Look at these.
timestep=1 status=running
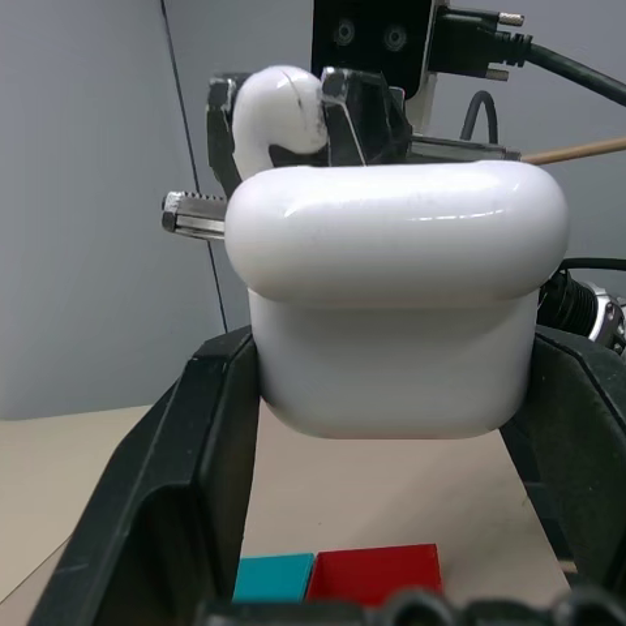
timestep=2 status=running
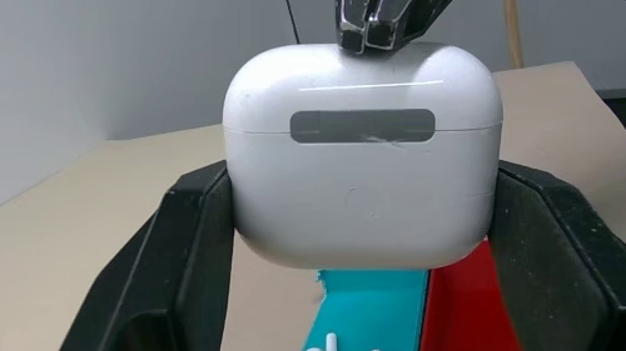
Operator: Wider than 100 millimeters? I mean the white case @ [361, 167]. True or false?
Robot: false
